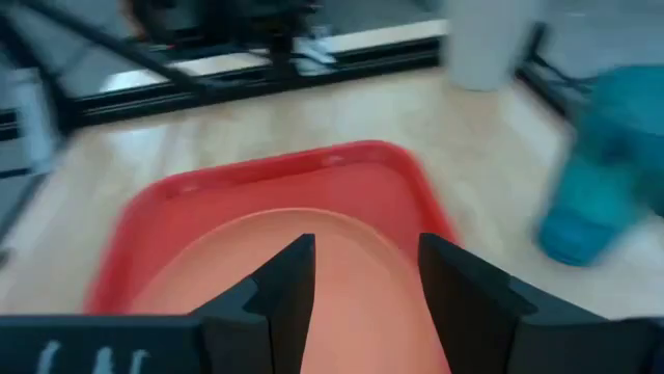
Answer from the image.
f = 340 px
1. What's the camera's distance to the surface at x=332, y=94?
53.6 centimeters.
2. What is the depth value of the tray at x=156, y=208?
39.8 centimeters.
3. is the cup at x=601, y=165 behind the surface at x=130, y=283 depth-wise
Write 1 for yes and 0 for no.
0
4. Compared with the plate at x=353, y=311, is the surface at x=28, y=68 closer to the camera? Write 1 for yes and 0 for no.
0
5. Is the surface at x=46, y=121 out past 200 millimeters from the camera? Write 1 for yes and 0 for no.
1
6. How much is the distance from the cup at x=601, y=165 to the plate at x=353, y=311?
21.8 centimeters.
